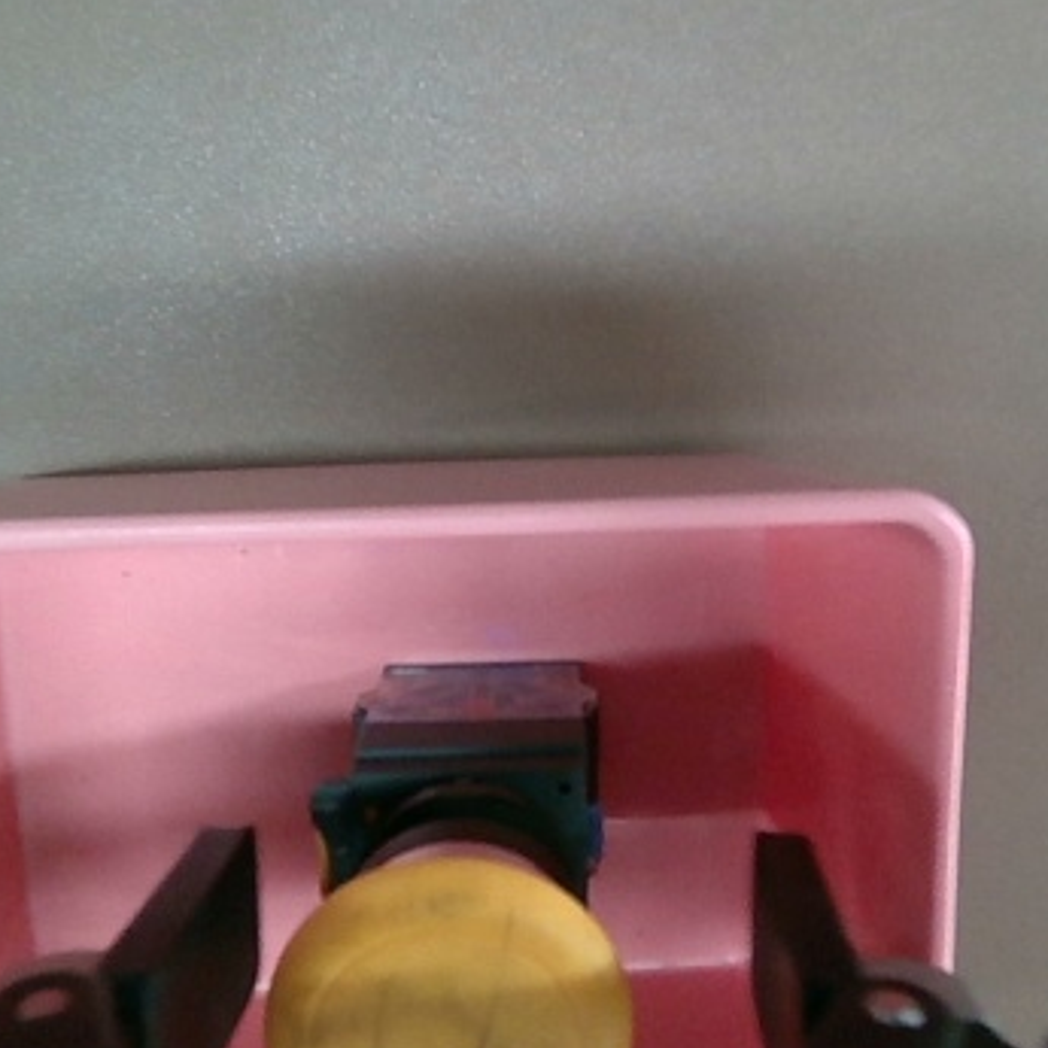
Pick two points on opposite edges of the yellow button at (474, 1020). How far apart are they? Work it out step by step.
Real size ~ 3.8 cm
Edges: (268, 1020), (630, 1020)
Size in pixels = 630 - 268 = 362 px
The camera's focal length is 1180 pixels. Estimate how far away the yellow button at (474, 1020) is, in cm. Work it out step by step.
Distance = focal length * real size / size in pixels = 1180 * 3.8 / 362 = 12.4 cm
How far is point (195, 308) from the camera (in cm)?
18.8
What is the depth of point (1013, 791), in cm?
21.2
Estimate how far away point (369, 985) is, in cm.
12.0
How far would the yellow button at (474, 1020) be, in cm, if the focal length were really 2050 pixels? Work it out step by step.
Distance = focal length * real size / size in pixels = 2050 * 3.8 / 362 = 21.5 cm
